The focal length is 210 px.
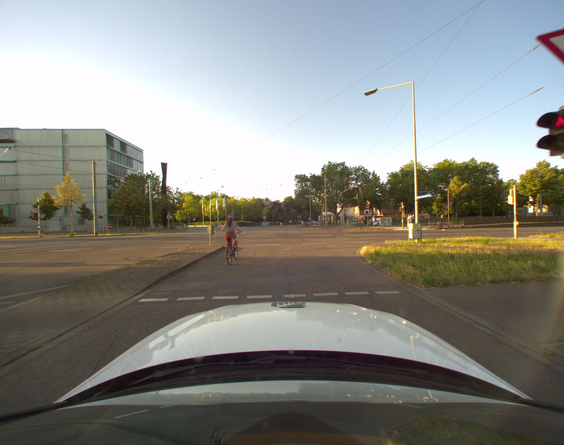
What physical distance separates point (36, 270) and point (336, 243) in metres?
13.5

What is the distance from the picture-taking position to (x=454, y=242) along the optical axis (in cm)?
1135

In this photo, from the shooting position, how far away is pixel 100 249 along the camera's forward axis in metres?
12.9

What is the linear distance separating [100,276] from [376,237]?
16.0 meters

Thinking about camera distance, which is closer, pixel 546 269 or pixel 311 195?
pixel 546 269

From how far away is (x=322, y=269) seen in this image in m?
6.54

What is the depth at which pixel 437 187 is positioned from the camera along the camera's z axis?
177ft

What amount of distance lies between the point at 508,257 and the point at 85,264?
49.2 feet

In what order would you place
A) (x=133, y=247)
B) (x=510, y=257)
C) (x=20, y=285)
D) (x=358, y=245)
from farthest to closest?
(x=133, y=247), (x=358, y=245), (x=510, y=257), (x=20, y=285)

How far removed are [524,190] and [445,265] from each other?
1296 inches

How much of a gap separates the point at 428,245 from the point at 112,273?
1363cm

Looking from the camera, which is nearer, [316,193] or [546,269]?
[546,269]

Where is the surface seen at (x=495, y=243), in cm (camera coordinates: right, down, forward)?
(1077, 103, 1048)

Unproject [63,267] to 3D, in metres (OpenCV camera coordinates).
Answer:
(-8.01, 1.63, 7.98)

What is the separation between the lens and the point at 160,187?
61251 millimetres

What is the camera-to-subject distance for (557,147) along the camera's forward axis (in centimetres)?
257

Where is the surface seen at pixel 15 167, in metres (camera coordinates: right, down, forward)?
(-67.88, -13.83, 55.40)

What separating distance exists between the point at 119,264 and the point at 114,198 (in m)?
50.5

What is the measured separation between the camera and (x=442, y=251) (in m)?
8.26

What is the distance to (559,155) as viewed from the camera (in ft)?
8.43

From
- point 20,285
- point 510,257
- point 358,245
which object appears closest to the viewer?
point 20,285

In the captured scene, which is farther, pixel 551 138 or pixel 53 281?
pixel 53 281

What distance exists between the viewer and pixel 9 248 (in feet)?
46.5
